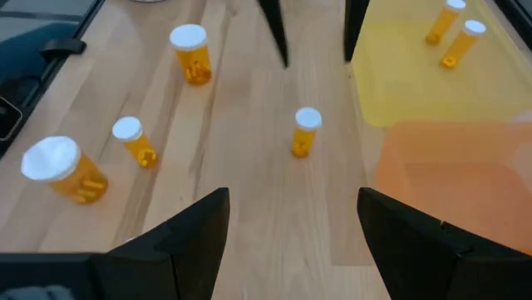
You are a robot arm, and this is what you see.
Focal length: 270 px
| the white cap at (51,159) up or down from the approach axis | down |
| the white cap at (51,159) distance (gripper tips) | 23.6 cm |
